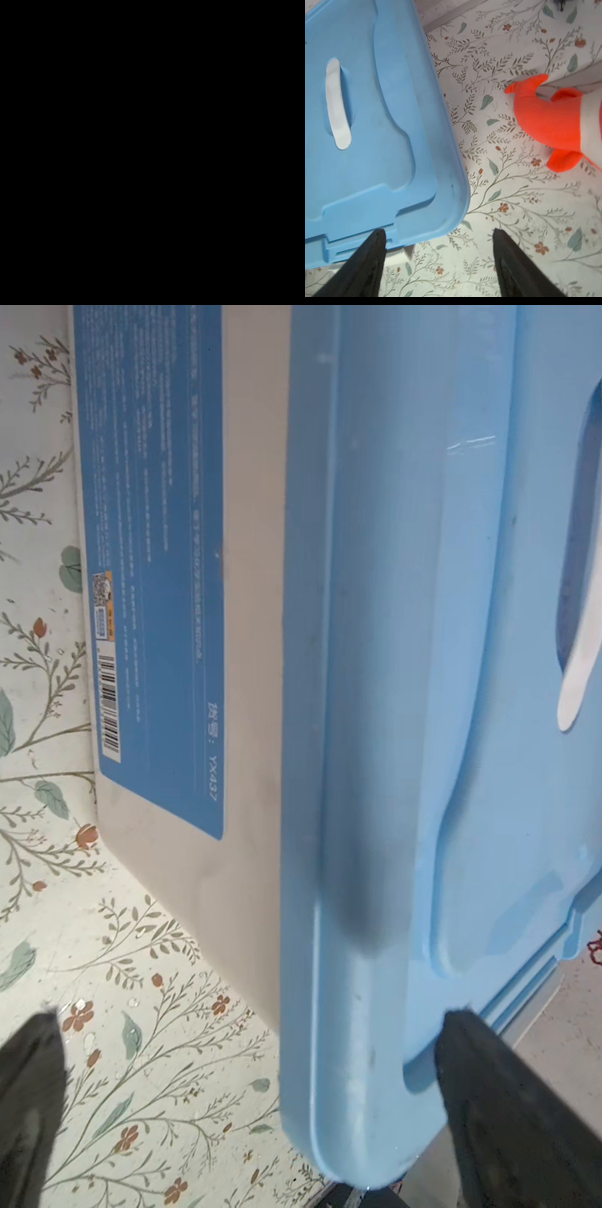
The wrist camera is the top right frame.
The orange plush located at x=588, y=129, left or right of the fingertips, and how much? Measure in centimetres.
17.9 centimetres to the right
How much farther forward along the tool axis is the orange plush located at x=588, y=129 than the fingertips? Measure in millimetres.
about 120 millimetres
